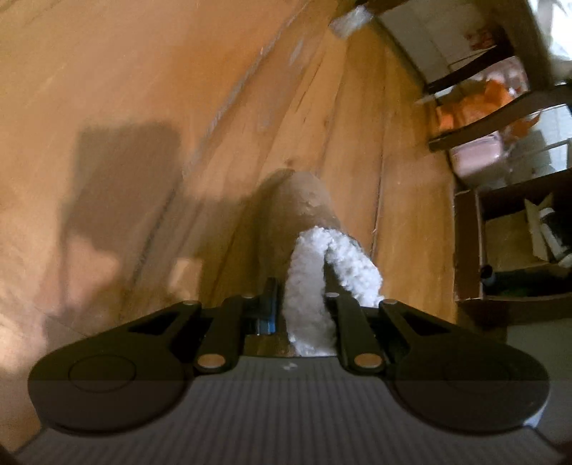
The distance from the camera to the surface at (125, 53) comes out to 0.20 m.
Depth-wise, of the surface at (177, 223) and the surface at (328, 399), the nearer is the surface at (328, 399).
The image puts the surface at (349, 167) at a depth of 0.40 m.
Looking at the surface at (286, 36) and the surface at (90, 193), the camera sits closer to the surface at (90, 193).
